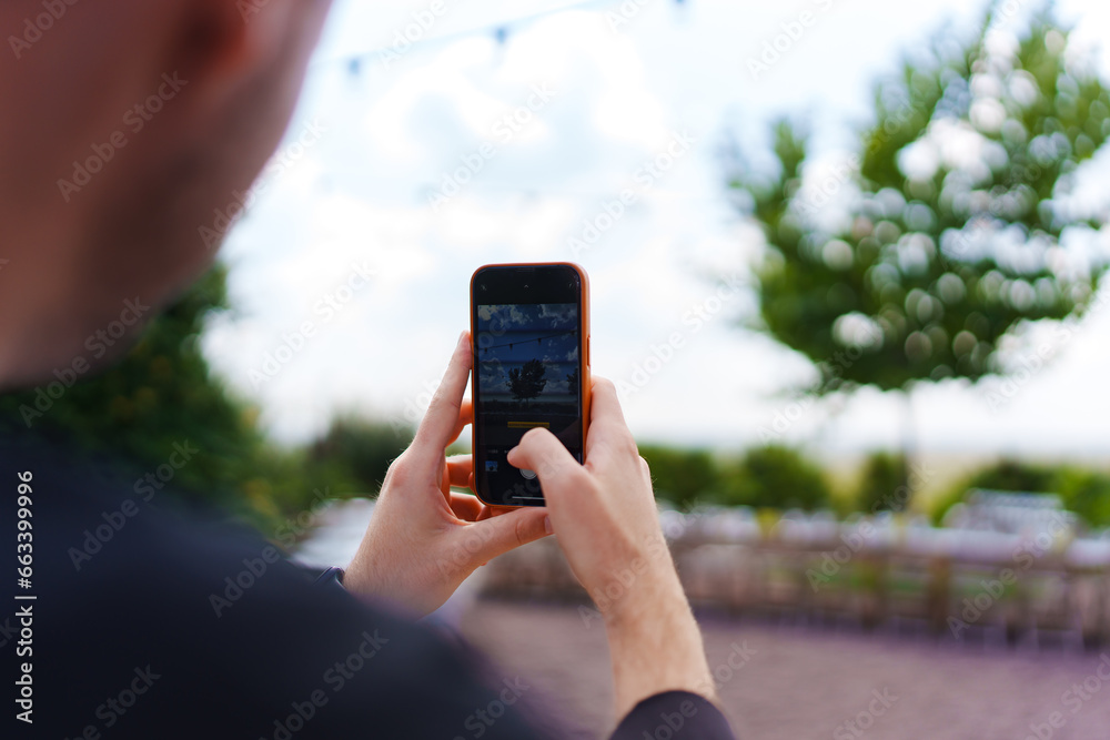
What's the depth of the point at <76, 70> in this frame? approx. 0.34 m
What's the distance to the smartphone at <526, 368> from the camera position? approx. 0.66 m
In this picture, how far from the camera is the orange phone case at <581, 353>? approx. 0.66 m
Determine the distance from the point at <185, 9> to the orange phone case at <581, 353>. approx. 0.35 m
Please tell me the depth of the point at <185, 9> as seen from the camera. approx. 0.34 m
